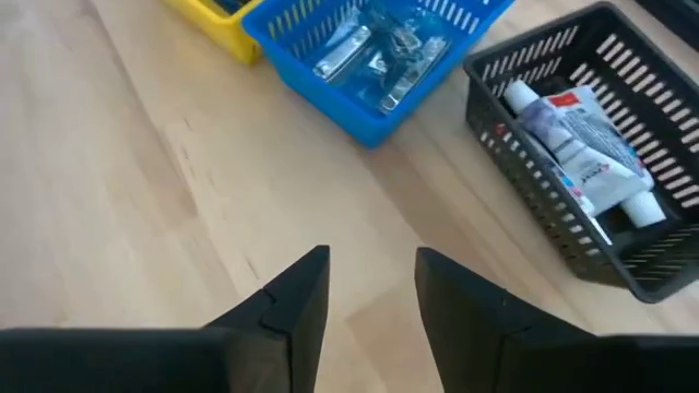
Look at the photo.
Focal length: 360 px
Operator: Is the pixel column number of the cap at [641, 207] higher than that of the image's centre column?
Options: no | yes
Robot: yes
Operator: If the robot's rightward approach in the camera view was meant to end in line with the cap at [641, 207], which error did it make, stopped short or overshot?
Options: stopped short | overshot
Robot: stopped short
